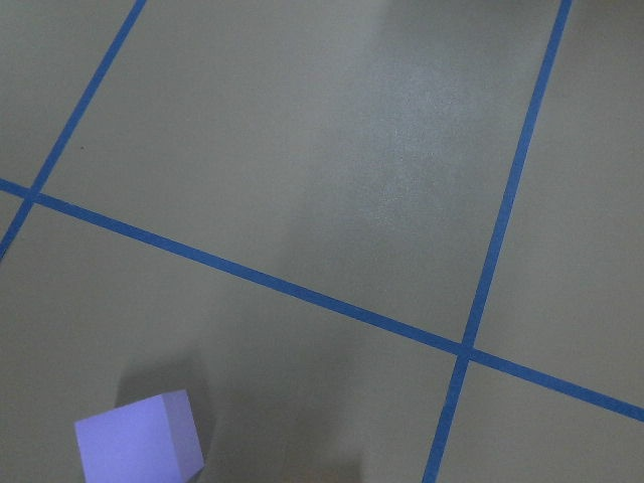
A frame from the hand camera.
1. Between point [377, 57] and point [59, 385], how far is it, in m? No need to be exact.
0.41
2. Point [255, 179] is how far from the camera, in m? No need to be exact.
0.42
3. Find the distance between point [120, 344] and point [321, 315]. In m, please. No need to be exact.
0.17
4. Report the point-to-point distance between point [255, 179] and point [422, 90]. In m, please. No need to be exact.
0.18
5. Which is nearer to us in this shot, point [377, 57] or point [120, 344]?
point [120, 344]
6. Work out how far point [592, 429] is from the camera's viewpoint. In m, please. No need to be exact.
0.37
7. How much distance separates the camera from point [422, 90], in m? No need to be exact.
0.44
